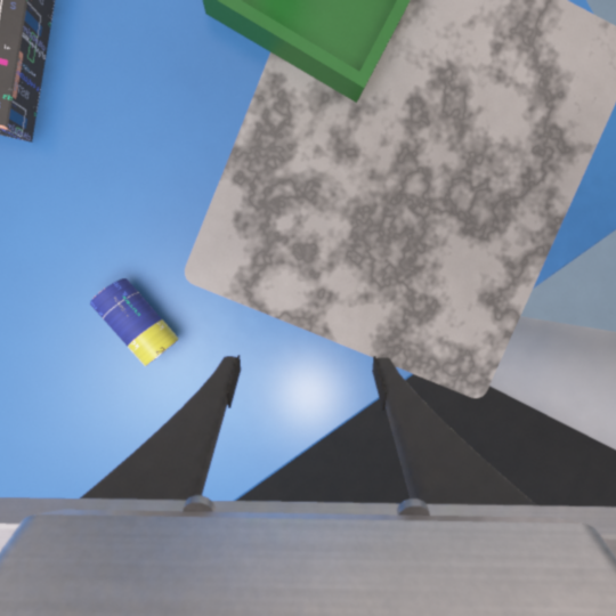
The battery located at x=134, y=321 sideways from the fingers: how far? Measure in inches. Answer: left 4.0 inches
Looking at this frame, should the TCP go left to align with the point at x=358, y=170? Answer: no
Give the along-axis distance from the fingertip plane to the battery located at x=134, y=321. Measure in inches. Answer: 3.9 inches
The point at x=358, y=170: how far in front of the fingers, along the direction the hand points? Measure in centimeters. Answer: 16.6 centimeters
